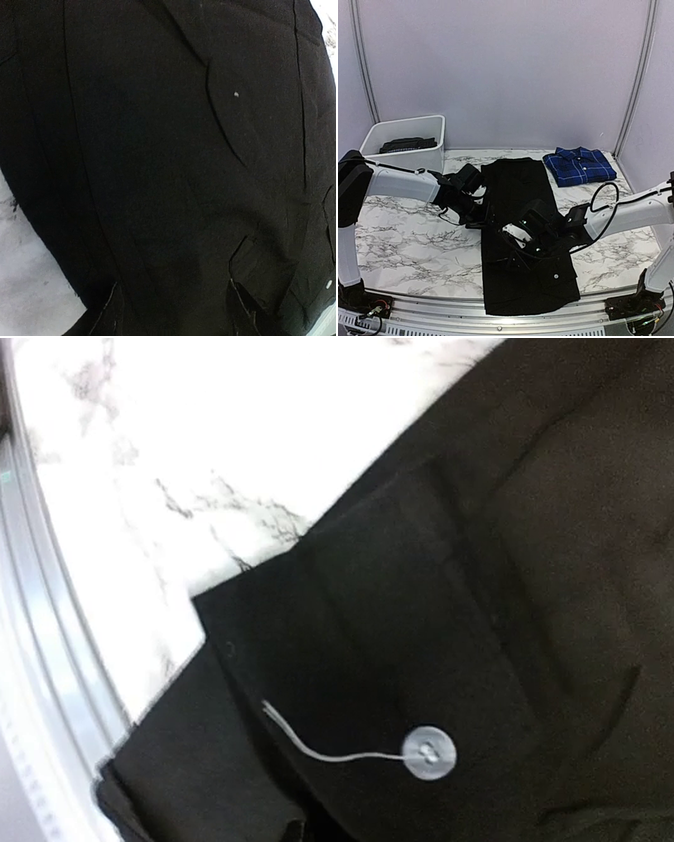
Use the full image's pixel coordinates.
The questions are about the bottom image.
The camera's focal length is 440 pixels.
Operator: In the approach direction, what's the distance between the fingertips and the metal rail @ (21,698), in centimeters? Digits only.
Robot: 10.9
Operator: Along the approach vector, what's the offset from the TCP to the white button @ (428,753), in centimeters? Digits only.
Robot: 2.4
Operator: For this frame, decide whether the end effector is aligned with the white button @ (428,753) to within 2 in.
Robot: Yes
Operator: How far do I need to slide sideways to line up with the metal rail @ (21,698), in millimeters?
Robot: left by 181
